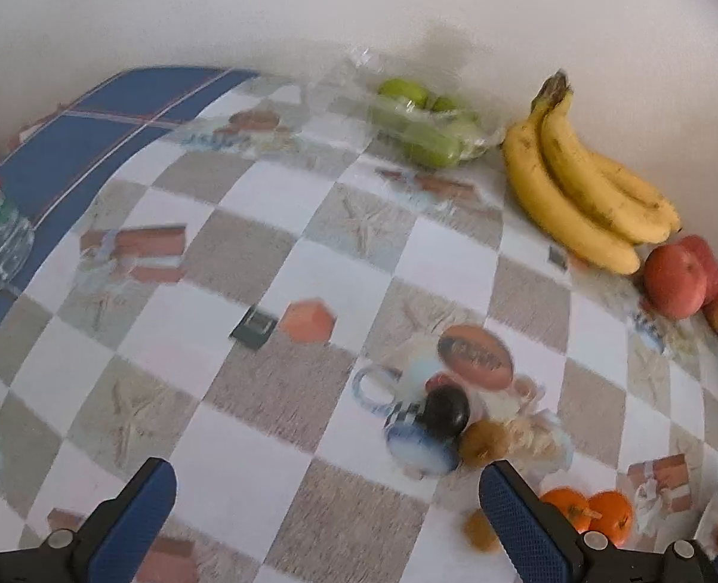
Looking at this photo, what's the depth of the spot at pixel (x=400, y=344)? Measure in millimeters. Maybe 212 millimeters.
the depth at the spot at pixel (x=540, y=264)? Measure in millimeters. About 266 millimeters from the camera.
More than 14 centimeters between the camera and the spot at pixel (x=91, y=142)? yes
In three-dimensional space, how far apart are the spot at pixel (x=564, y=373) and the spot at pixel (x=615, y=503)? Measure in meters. ~0.095 meters
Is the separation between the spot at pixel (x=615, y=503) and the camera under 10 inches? yes
